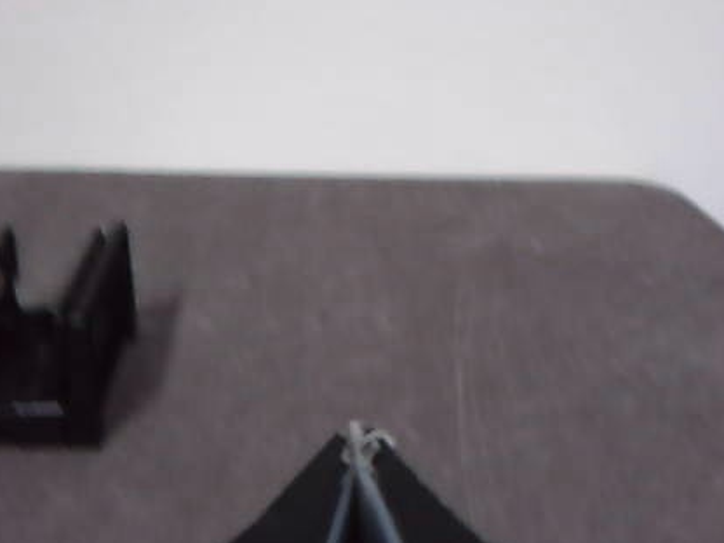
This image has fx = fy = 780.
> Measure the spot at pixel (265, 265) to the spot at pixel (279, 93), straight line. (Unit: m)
0.211m.
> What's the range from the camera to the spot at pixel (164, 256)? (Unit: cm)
60.3cm.
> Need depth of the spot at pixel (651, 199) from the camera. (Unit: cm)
77.8cm.
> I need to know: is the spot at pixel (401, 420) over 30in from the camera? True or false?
False.
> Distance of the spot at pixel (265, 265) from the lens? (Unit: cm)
59.9cm.
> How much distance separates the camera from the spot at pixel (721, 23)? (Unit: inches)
28.8in.
